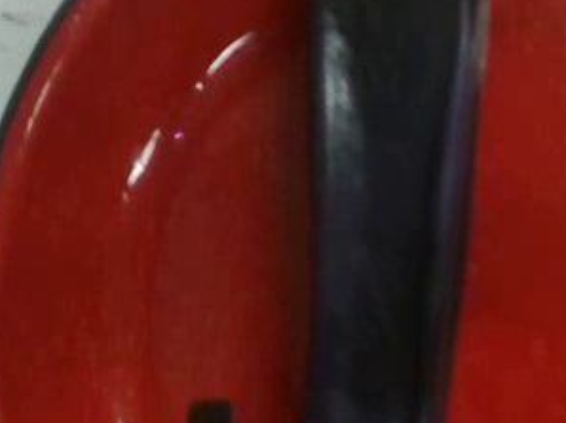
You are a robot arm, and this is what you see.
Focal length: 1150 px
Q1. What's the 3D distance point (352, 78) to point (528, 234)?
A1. Approximately 5.7 centimeters.

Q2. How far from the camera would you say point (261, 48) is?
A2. 28.8 centimeters or so.

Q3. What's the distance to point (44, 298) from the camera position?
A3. 27.7 centimeters.

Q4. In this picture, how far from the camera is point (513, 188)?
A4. 27.7 centimeters or so.

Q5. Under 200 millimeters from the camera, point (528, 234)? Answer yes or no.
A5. No

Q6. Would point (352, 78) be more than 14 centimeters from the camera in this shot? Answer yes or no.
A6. Yes

